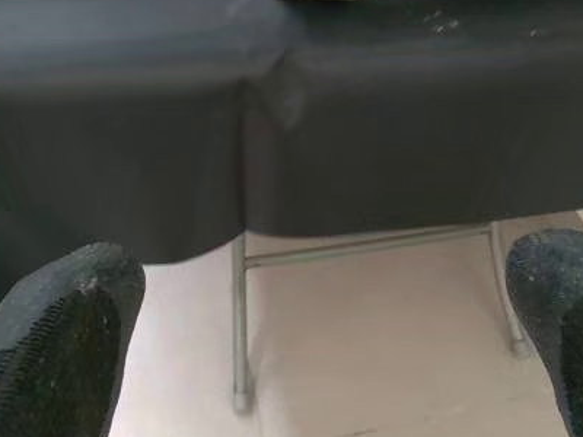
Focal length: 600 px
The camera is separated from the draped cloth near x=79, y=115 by 25.6 cm.
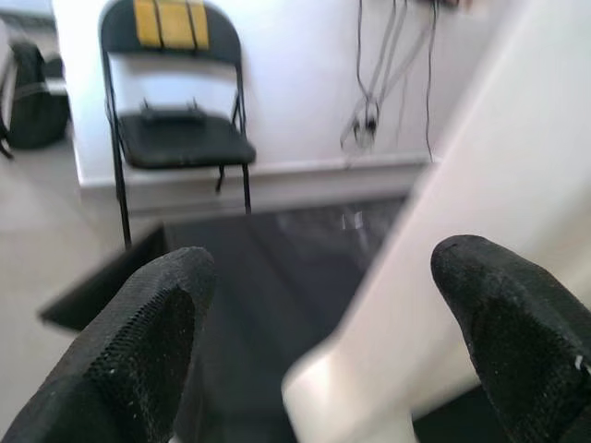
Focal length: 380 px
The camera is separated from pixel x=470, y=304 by 8.3 cm.
